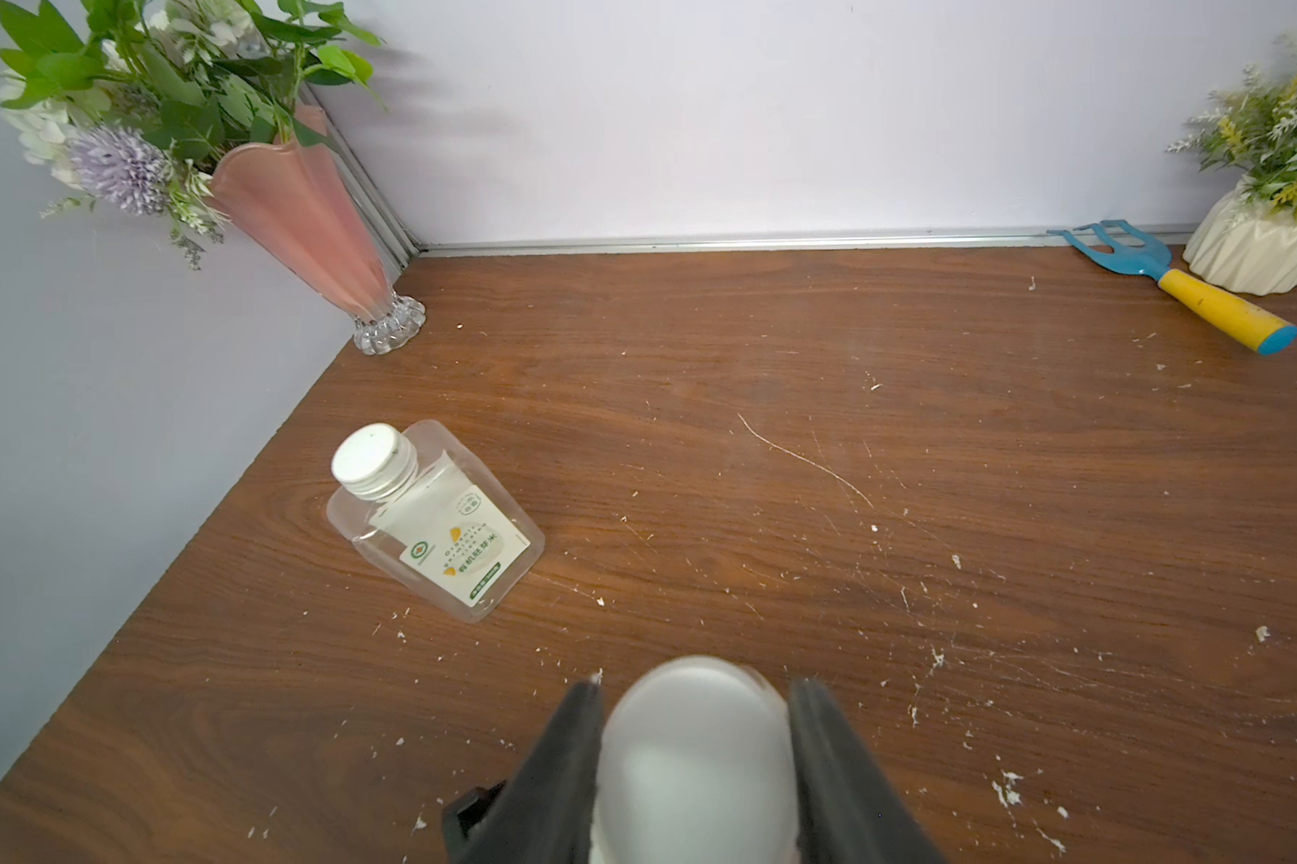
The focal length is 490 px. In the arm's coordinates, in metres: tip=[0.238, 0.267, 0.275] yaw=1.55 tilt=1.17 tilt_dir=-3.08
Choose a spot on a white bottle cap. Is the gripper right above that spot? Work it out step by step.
White bottle cap: at (695, 747)
Spot straight below the gripper: (678, 709)
Offset right in the picture ≈ 0.005 m
Offset up in the picture ≈ -0.008 m
Picture right, in the arm's axes = (cos(yaw), sin(yaw)) = (cos(1.55), sin(1.55)) = (0.021, 1.000)
Picture up, in the arm's axes = (-sin(yaw), cos(yaw)) = (-1.000, 0.021)
Move = offset right × picture right + offset up × picture up = 0.005 × (0.021, 1.000) + (-0.008) × (-1.000, 0.021) = (0.008, 0.005) m
Goal = tip + move = (0.238, 0.267) + (0.008, 0.005) = (0.246, 0.272) m
Distance to move = √(0.008² + 0.005²) = 0.009 m
Lined up (within 0.02 m)? 0.009 < 0.02, so yes
